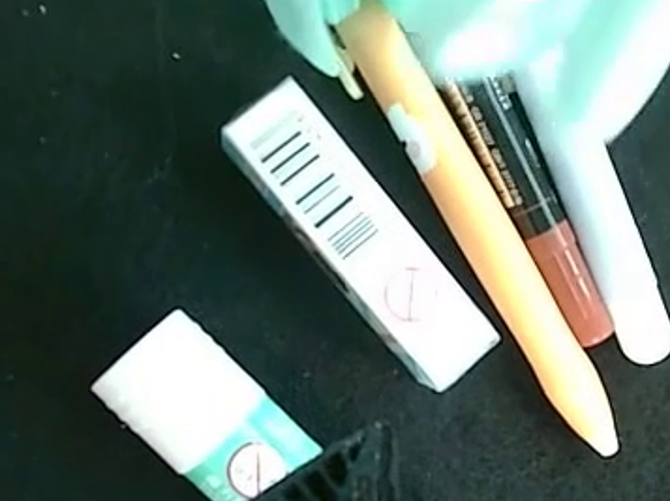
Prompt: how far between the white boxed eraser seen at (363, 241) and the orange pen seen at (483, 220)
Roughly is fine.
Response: roughly 3 centimeters

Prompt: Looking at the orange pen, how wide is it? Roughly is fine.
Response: roughly 1 centimeter

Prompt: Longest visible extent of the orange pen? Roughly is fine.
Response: roughly 11 centimeters

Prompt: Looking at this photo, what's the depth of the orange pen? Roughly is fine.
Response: roughly 17 centimeters

